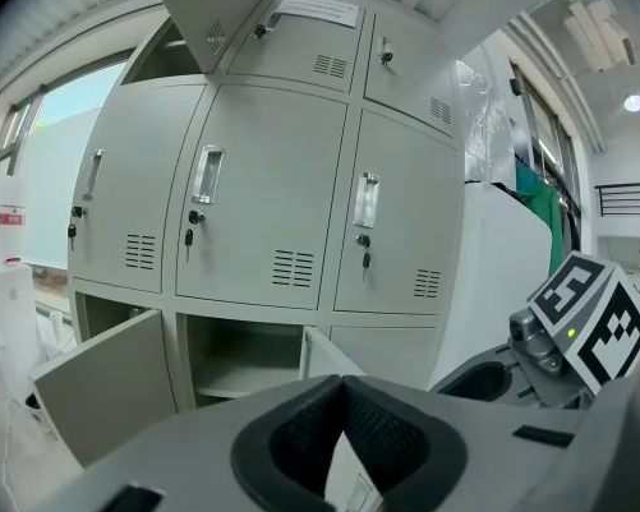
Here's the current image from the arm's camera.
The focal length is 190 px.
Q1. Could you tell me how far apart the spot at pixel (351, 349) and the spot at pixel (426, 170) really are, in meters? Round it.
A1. About 0.41 m

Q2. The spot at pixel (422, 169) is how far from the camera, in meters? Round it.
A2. About 0.37 m

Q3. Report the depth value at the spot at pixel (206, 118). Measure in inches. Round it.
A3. About 12 in

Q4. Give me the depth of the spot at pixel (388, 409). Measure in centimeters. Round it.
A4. About 6 cm

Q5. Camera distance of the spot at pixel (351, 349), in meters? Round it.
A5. About 0.35 m

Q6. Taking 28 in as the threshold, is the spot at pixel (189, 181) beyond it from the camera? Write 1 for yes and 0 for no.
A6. 0

